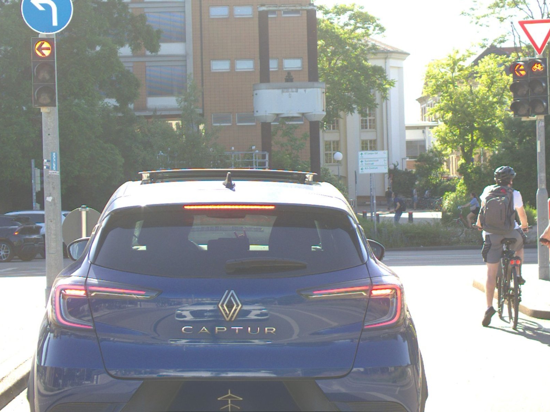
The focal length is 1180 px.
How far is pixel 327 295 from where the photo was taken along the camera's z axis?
494 cm

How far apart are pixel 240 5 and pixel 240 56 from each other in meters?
3.45

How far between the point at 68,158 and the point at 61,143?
85 centimetres

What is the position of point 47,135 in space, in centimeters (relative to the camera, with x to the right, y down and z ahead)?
(-1052, -323, 5448)

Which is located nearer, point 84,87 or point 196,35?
point 84,87

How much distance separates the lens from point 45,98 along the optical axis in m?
52.9

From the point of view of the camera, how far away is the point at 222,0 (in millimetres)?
79373

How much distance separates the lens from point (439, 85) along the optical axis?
79.6m

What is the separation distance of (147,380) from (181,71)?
75.6m

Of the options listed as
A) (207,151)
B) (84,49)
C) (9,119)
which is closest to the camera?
(207,151)

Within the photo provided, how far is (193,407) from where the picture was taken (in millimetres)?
4837

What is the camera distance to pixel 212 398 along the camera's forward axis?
4.97 metres

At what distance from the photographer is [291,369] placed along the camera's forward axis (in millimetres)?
4897

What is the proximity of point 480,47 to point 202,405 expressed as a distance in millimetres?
66963

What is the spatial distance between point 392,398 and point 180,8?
76091mm

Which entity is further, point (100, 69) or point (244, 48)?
point (244, 48)

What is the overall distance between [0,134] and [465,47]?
106 feet

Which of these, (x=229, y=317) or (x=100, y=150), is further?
(x=100, y=150)

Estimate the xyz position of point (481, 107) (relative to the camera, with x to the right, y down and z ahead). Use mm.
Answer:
(13307, -6345, 76118)

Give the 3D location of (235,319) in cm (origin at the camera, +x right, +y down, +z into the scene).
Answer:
(-16, 46, 476)

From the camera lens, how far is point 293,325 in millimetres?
4887

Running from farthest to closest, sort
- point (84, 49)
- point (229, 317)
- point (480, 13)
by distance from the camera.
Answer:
point (480, 13), point (84, 49), point (229, 317)

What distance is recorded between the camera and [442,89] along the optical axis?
258ft
